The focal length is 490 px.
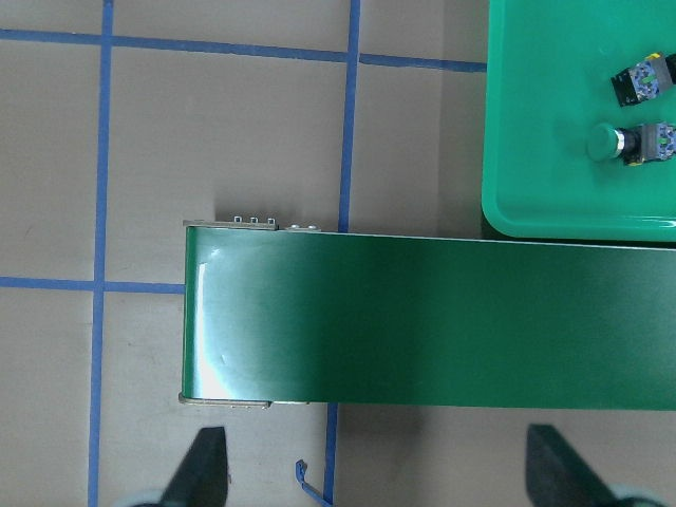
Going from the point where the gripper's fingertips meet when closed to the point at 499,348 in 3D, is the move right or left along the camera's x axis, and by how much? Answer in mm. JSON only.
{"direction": "right", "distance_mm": 126}

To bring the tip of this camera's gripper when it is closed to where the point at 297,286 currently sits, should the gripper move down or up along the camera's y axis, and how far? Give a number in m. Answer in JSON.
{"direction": "up", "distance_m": 0.029}

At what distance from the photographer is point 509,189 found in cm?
49.9

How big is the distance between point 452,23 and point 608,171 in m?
0.220

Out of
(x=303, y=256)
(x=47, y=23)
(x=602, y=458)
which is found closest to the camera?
(x=303, y=256)

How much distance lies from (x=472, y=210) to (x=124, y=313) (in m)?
0.367

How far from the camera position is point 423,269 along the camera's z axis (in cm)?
42.4

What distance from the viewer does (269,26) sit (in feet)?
1.580

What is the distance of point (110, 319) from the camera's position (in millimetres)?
488

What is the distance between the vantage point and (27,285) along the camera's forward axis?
0.483 metres

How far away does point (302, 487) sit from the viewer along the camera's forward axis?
50.4cm

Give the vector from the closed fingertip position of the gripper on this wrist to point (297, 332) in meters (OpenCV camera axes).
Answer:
(-0.051, 0.010, 0.264)

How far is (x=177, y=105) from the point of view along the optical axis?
48.1 cm

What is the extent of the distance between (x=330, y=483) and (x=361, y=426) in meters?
0.068

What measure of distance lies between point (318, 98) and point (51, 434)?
0.432 m

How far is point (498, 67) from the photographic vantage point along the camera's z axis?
461 mm

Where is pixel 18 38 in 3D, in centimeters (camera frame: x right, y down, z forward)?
(-31.4, -20.8, 47.1)

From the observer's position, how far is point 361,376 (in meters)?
0.428

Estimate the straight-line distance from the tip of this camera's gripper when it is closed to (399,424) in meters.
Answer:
0.371

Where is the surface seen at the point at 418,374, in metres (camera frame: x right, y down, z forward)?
(0.067, 0.107, 0.430)

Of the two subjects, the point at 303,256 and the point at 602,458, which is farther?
the point at 602,458

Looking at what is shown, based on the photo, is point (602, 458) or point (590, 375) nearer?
point (590, 375)

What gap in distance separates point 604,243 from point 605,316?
10.0 centimetres

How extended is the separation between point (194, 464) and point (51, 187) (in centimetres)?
45.2

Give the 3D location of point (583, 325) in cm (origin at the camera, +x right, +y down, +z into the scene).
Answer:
(21.4, 6.5, 43.4)

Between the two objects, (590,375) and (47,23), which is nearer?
(590,375)

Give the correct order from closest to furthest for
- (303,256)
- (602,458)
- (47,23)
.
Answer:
(303,256)
(47,23)
(602,458)
